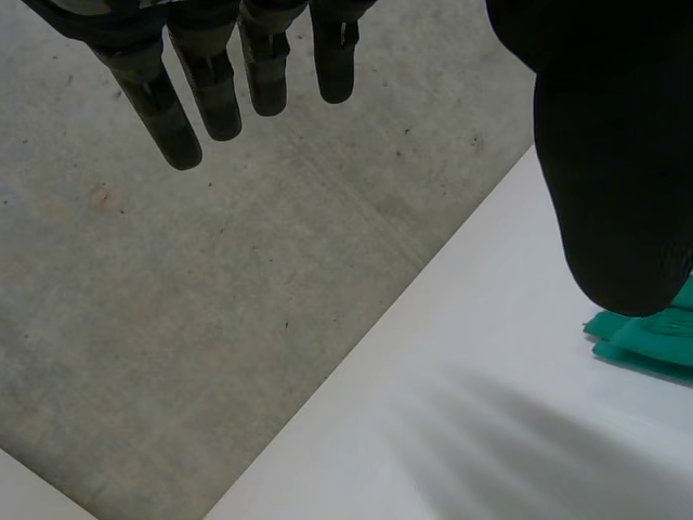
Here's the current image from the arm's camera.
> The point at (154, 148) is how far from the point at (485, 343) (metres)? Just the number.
0.502
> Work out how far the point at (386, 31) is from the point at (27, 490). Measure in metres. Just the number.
0.796
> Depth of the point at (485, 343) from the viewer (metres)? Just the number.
0.369
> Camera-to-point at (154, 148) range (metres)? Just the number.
0.588
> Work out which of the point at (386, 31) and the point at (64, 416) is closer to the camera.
point at (64, 416)
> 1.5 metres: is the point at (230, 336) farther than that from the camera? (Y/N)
N
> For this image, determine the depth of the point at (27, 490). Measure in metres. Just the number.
0.520
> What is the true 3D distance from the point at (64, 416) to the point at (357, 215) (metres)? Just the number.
0.493
